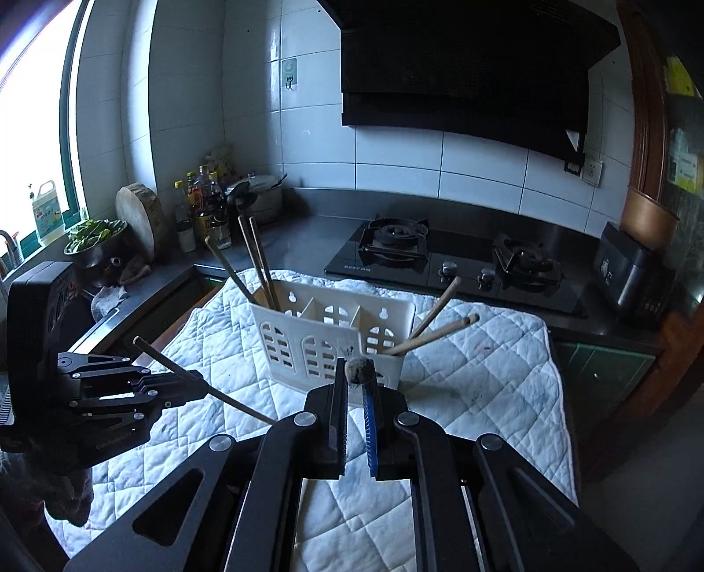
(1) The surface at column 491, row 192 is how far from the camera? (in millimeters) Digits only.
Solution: 858
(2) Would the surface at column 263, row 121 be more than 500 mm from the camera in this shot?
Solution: yes
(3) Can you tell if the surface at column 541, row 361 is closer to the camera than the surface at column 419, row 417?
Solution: no
